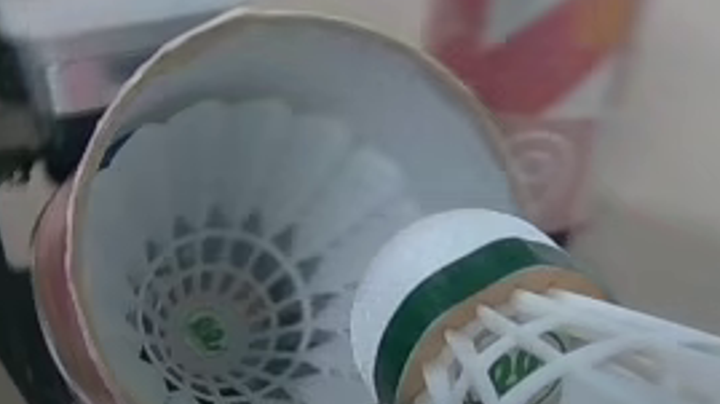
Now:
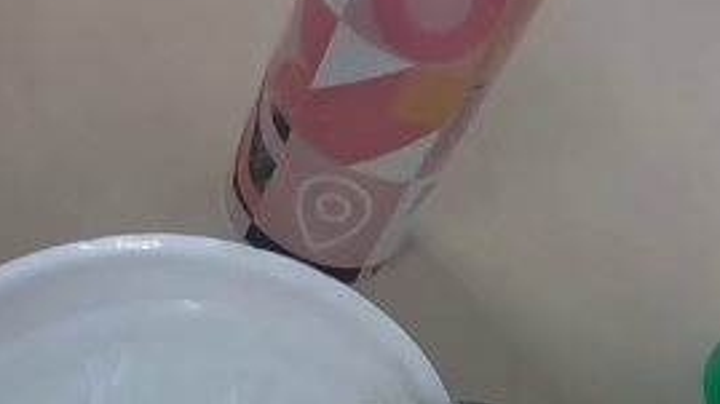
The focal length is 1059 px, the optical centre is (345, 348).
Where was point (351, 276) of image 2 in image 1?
[562, 237]
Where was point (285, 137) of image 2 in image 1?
hidden
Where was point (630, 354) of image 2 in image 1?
out of view
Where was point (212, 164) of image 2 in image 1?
hidden
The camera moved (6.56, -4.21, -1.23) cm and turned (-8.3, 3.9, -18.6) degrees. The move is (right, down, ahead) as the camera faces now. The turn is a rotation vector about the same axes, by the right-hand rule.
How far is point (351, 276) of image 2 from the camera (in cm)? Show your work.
Match in image 1: (562, 237)
Lens distortion: small
Without the rotation = (562, 237) rotated by (8.3, -3.9, 18.6) degrees = (542, 149)
Shift in x = 542 - 351 = 191 px
Pixels from centre = 542 - 345 = 197 px
Depth = (focal length × move right - pixels from centre × move ahead) / shift = (1059 × 6.56 - 197 × (-1.23)) / 191 = (6947.04 - (-242.31)) / 191 = 7189.35 / 191 = 37.6 cm
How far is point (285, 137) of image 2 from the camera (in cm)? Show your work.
Match in image 1: hidden, so can't triangulate
Estimated depth ≈ 33.8 cm
